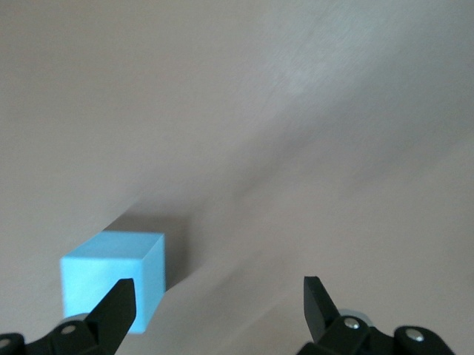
Horizontally, the light-blue block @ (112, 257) is offset from the gripper to the left.
For the fingertips to be even with the light-blue block, the arm must advance 5.1 centimeters.
